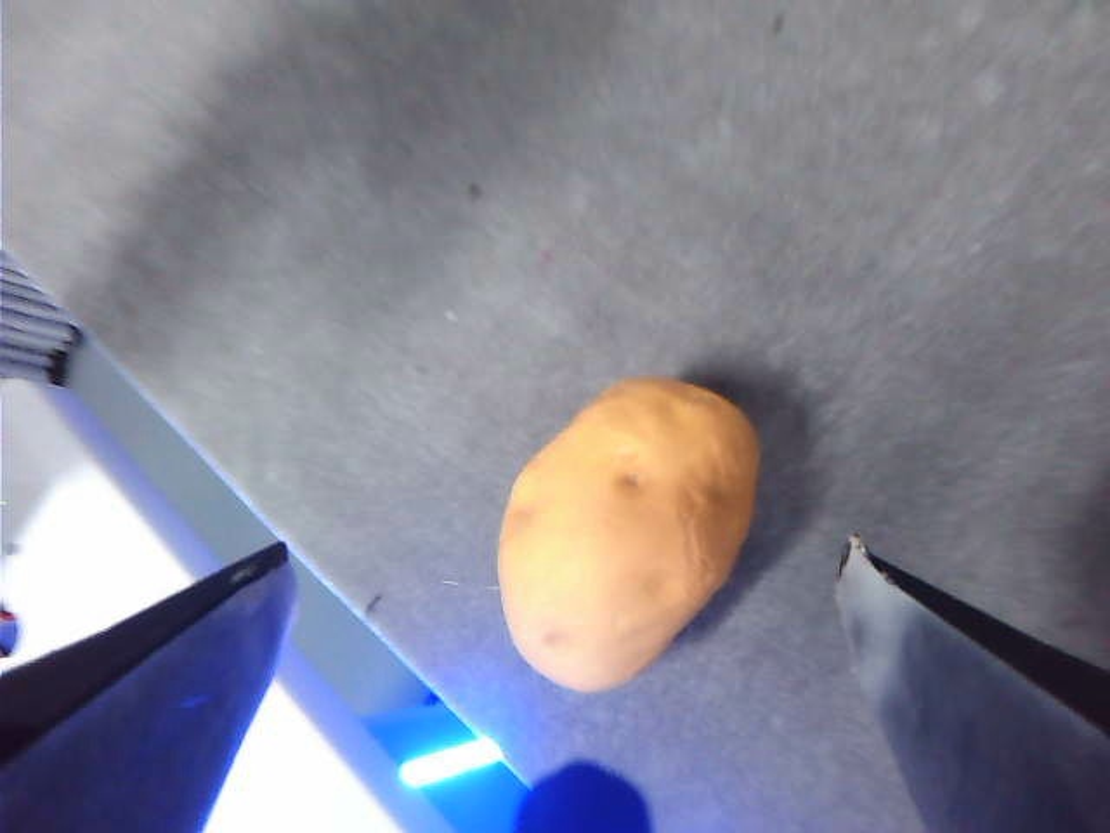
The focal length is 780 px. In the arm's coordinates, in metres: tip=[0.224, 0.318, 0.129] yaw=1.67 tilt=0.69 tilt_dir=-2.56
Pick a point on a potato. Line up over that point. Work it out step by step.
Potato: at (628, 530)
Spot straight below the gripper: (661, 575)
Error right in the image ≈ -0.008 m
Error up in the image ≈ 0.012 m
Image right, in the arm's axes = (cos(yaw), sin(yaw)) = (cos(1.67), sin(1.67)) = (-0.099, 0.995)
Image up, in the arm's axes = (-sin(yaw), cos(yaw)) = (-0.995, -0.099)
Move = error right × image right + error up × image up = -0.008 × (-0.099, 0.995) + 0.012 × (-0.995, -0.099) = (-0.011, -0.009) m
Target = tip + move = (0.224, 0.318) + (-0.011, -0.009) = (0.213, 0.309) m
Distance to move = √((-0.011)² + (-0.009)²) = 0.014 m
Lined up to begin with (within 0.02 m)? 0.014 < 0.02, so yes
